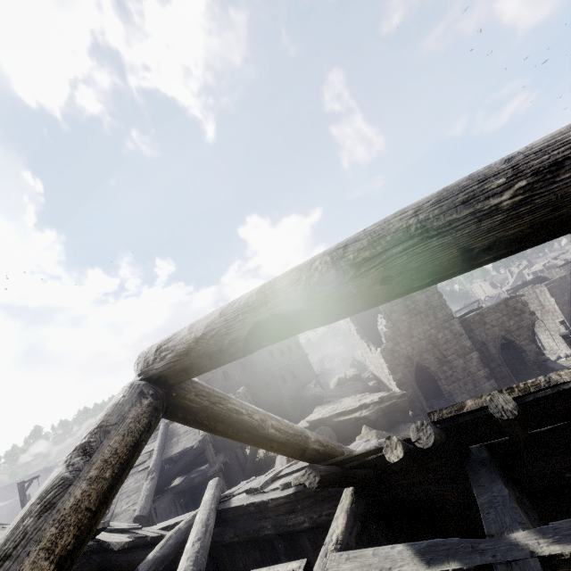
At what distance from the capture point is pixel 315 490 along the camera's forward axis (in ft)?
20.1

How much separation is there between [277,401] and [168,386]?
26.9 m

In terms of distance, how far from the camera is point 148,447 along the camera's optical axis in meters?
16.0

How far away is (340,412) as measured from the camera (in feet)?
61.3

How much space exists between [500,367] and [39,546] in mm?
25602

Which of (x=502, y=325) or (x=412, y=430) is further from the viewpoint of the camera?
(x=502, y=325)

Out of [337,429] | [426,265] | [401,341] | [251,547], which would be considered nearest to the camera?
[426,265]

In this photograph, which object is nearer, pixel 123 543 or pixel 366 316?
pixel 123 543

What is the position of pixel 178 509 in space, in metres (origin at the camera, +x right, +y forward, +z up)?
(-5.43, 14.55, -11.43)

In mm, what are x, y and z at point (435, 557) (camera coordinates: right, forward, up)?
(1627, 3090, -2940)

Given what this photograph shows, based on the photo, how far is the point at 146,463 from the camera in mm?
14914

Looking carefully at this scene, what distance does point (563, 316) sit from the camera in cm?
2730

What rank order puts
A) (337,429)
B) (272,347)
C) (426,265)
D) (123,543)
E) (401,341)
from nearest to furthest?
(426,265) → (123,543) → (337,429) → (401,341) → (272,347)

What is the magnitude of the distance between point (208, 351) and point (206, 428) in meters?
1.37

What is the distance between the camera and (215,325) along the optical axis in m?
2.12

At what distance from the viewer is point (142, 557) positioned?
8070mm

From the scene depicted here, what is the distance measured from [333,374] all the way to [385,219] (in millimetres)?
75214

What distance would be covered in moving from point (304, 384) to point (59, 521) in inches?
1219

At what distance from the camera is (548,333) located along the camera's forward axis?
3011 cm

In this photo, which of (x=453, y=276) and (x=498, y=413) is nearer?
(x=453, y=276)

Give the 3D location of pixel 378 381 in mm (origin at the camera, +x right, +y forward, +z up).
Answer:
(7894, 24172, -8120)

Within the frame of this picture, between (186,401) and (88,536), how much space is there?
1.11m

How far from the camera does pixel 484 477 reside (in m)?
4.04
